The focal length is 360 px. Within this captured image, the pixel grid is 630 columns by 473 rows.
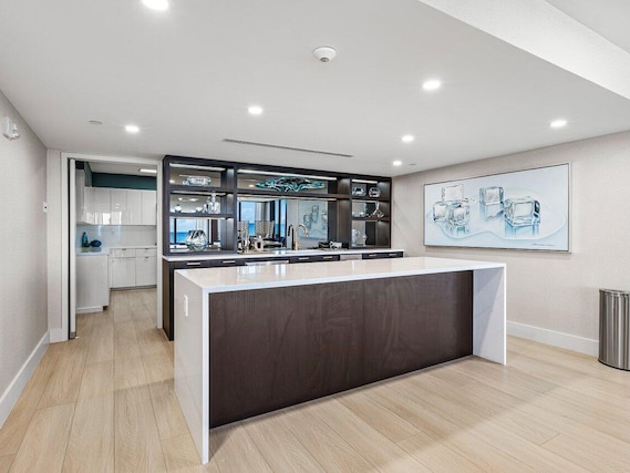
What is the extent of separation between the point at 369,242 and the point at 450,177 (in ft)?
6.36

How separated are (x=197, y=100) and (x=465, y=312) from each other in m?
3.06

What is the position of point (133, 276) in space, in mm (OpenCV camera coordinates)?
(-3725, 816, 7168)

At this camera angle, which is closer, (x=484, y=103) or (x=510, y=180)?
(x=484, y=103)

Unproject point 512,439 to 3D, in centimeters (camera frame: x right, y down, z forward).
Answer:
(116, 119, 213)

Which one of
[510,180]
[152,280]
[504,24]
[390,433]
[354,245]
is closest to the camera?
[504,24]

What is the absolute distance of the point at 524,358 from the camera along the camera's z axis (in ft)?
11.6

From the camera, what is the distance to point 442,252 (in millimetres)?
5321

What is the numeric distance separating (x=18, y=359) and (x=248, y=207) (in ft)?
12.2

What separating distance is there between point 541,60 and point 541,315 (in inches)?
122

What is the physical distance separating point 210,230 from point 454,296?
164 inches

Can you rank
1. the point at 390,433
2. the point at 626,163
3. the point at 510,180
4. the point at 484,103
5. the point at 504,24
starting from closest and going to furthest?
the point at 504,24 → the point at 390,433 → the point at 484,103 → the point at 626,163 → the point at 510,180

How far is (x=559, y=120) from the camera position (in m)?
3.04

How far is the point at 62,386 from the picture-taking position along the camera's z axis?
110 inches

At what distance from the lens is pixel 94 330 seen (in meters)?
4.40

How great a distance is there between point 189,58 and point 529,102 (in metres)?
2.34

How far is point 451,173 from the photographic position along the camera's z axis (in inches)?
202

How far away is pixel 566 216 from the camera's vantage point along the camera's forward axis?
382 centimetres

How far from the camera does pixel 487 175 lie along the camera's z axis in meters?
4.59

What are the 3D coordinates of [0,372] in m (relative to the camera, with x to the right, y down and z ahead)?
(-2.06, 0.89, 2.26)

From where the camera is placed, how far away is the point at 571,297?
151 inches

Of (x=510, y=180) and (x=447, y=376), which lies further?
(x=510, y=180)

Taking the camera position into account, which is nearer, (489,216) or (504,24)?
(504,24)
